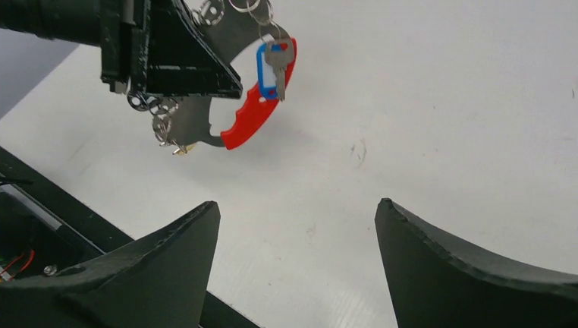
Q1. what's the gap in depth from pixel (178, 113) to pixel (317, 37)
I need it in inches.
A1. 9.8 in.

Q2. Pixel (267, 202) is how far from the camera, in inches?
A2. 16.0 in.

Q3. Say whether pixel (78, 131) is located less than 51 in from the camera that shot this.
A3. Yes.

Q4. What distance is pixel (382, 132) from the camera at, in inches?
A4. 16.5 in.

Q5. How much distance separates the camera from pixel (65, 30), in inches?
A5. 8.2 in.

